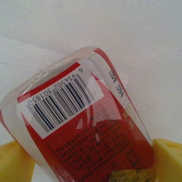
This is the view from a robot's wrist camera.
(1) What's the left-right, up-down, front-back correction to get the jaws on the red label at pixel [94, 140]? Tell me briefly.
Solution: The red label at pixel [94, 140] is 0.0 cm right, 1.8 cm up and 1.4 cm back.
